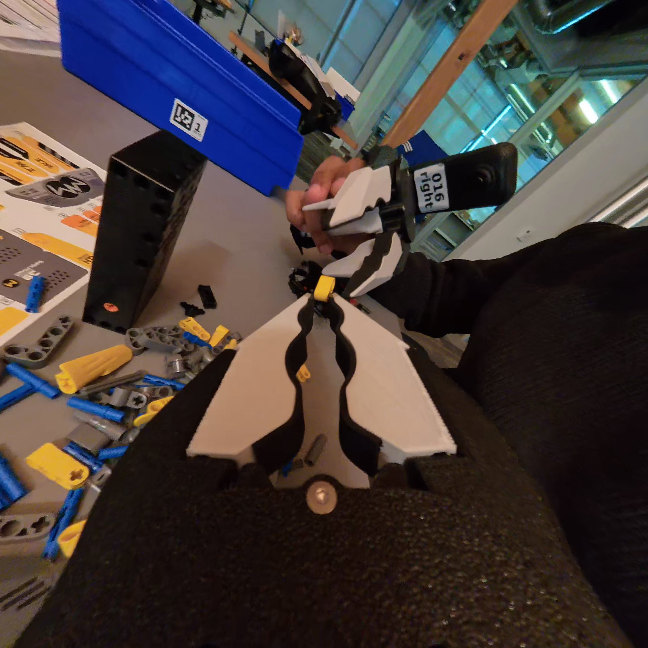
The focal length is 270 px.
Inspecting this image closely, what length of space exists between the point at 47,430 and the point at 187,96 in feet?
1.296

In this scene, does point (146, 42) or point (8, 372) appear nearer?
point (8, 372)

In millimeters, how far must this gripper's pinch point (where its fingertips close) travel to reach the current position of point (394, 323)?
298

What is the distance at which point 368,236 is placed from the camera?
27.0 centimetres

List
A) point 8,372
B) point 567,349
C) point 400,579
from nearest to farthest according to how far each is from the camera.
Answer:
1. point 400,579
2. point 8,372
3. point 567,349

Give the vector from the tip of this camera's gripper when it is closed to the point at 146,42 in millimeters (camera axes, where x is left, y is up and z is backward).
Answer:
(195, 295, -146)

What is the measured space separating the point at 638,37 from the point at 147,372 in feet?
14.043

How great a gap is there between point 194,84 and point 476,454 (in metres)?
0.456

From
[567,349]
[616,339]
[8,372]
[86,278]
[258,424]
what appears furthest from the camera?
[567,349]

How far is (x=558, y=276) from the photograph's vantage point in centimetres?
29.6

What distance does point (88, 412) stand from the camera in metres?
0.131

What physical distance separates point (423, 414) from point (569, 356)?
0.257 metres

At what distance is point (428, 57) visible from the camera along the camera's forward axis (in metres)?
4.473

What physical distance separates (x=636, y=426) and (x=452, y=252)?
3.285 meters

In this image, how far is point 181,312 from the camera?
8.11 inches

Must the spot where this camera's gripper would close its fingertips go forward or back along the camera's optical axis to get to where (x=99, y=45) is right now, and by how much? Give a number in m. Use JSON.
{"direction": "forward", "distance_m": 0.148}

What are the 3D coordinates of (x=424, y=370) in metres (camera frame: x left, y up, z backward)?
(-0.032, -0.015, -0.087)

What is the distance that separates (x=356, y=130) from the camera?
4.934 m

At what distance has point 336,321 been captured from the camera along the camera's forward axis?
0.125m

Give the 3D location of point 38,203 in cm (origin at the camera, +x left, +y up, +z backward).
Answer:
(20.2, 8.5, -19.2)

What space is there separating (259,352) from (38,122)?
0.329 m

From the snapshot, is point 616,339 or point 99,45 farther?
point 99,45

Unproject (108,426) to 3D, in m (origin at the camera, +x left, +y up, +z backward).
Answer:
(0.103, -0.049, -0.130)

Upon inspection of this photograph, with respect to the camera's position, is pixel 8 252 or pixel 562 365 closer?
pixel 8 252

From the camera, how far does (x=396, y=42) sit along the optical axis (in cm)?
452.2

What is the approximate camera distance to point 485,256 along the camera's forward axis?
2893 mm

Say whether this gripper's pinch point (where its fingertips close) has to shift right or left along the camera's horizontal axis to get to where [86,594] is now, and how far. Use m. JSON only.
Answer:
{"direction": "left", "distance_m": 0.038}
